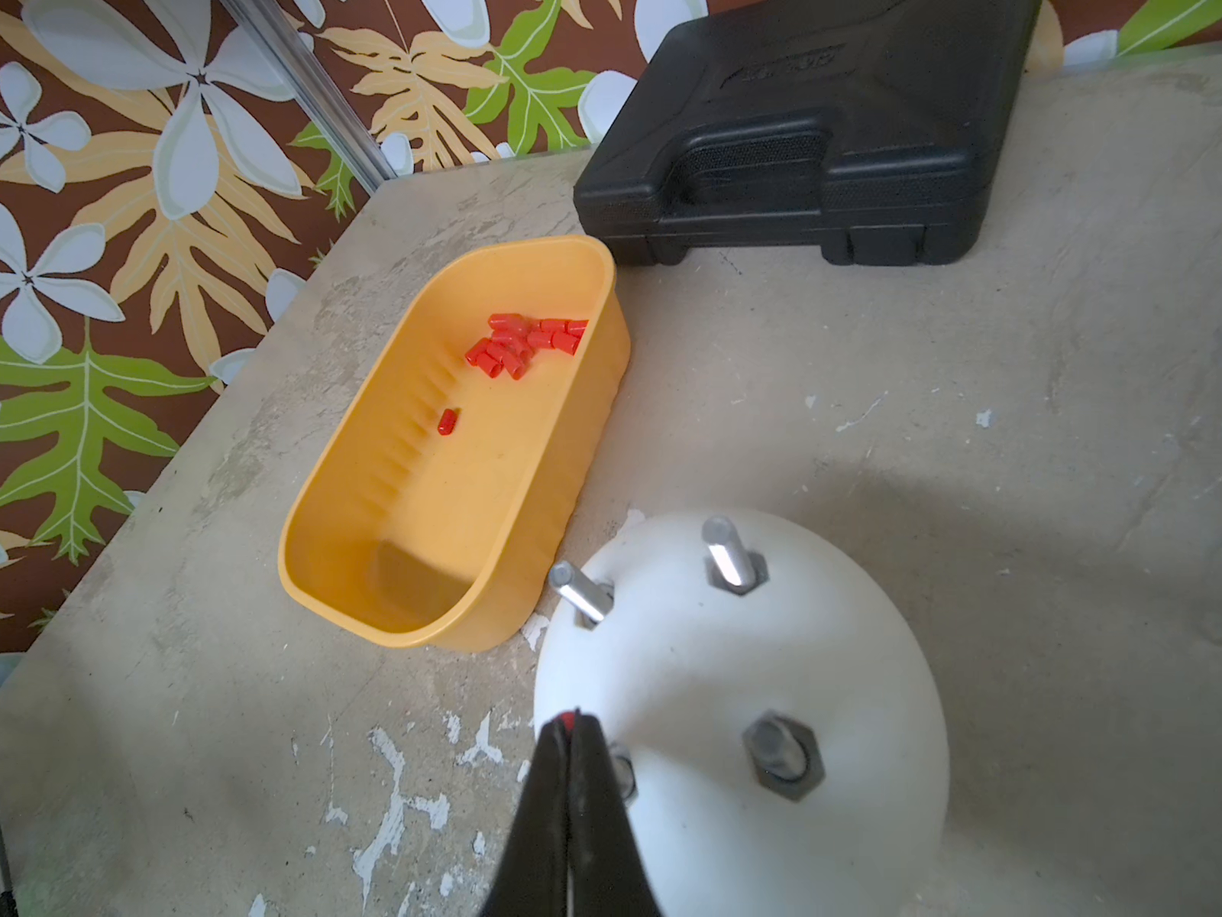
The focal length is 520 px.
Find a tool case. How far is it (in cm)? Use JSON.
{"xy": [813, 122], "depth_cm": 27.6}
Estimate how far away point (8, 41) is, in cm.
46.4
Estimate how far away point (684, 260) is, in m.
0.36
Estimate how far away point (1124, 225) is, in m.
0.24
